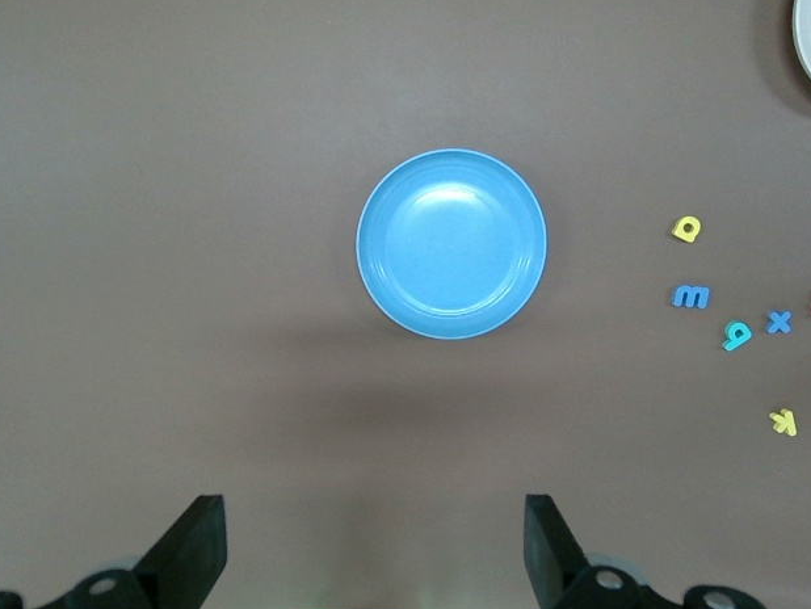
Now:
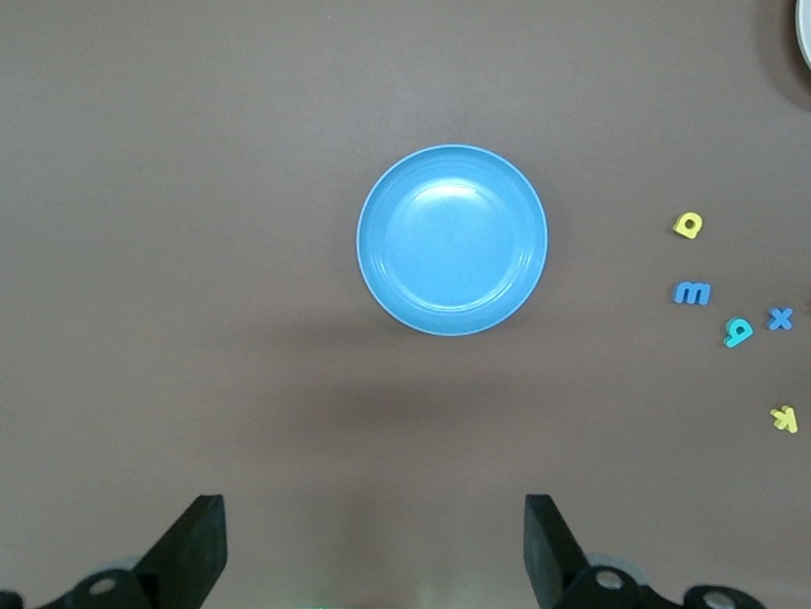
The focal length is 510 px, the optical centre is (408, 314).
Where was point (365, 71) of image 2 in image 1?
[365, 76]
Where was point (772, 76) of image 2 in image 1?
[769, 81]
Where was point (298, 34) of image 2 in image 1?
[298, 39]
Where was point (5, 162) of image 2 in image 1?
[7, 165]
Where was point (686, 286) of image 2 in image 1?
[685, 290]
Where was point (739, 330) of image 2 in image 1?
[738, 333]
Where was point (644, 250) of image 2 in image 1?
[643, 253]
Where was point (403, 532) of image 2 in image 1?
[403, 535]
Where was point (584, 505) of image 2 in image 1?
[584, 509]
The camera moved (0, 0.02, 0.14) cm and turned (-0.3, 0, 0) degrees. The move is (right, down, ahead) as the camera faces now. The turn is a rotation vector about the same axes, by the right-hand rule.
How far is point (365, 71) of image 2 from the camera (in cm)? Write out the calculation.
Match in image 1: (365, 76)
Lens distortion: small
Corrected for the turn = (365, 76) rotated by (0.3, 0, 0) degrees = (365, 73)
Disparity in y = 73 − 71 = 2 px, too small to triangulate
Depth by eye ≈ 51.2 cm
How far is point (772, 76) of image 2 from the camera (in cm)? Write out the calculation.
Match in image 1: (769, 81)
Lens distortion: small
Corrected for the turn = (769, 81) rotated by (0.3, 0, 0) degrees = (770, 78)
Disparity in x = 770 − 772 = -2 px, too small to triangulate
Depth by eye ≈ 51.0 cm
